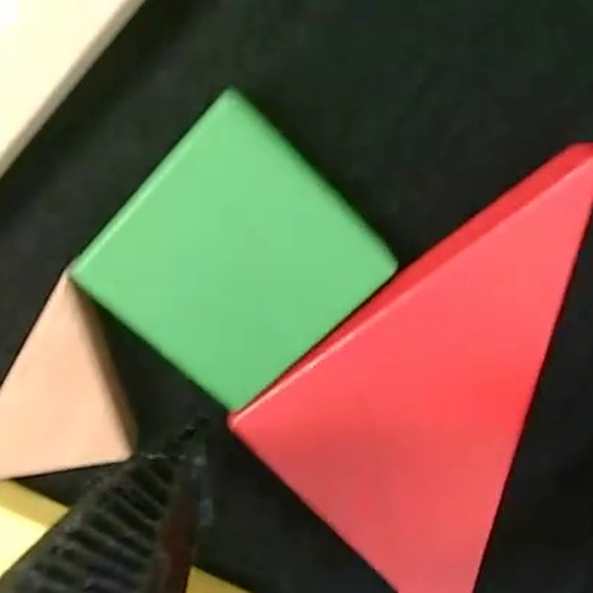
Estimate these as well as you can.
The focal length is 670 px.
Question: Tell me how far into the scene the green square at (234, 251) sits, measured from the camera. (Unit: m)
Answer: 0.104 m.

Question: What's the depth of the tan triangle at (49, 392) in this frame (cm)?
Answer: 11.5 cm.

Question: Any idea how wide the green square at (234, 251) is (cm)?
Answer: 3.8 cm.

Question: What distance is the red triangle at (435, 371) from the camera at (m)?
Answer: 0.115 m.

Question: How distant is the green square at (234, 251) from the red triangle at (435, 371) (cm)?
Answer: 4.0 cm.

